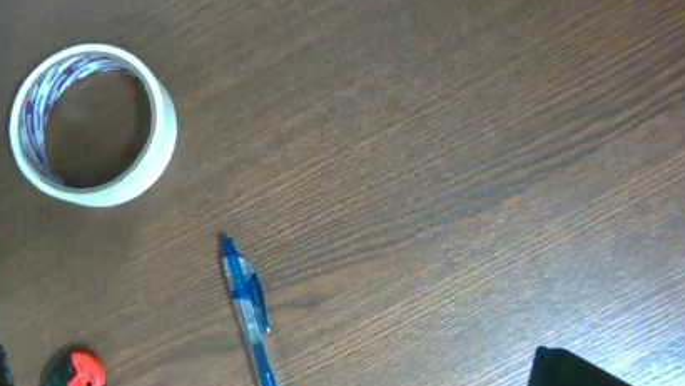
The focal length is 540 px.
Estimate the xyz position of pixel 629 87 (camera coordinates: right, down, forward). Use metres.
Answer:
(0.155, -0.058, 0.313)

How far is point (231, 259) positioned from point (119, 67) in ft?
0.440

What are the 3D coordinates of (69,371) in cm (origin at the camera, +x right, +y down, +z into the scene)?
(-14.7, 9.7, 27.9)

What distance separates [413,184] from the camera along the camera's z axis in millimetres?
305

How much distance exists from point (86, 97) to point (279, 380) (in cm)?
20.0

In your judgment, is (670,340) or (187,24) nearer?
(670,340)

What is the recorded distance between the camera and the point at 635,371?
29.2 cm

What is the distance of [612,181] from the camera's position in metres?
0.306

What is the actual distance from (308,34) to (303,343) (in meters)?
0.176

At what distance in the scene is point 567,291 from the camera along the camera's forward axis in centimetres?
29.7

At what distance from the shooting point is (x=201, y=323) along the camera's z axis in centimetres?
29.2

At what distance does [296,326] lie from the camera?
293 mm

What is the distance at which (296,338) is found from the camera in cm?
29.2

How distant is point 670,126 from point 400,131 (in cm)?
14.3

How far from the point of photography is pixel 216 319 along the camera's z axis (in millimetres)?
293

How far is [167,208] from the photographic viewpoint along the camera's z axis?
0.302 m

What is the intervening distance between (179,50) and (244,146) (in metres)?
0.073

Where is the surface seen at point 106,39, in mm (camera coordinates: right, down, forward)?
(-146, -95, 317)

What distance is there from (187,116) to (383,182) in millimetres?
119

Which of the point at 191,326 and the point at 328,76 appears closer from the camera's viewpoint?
the point at 191,326
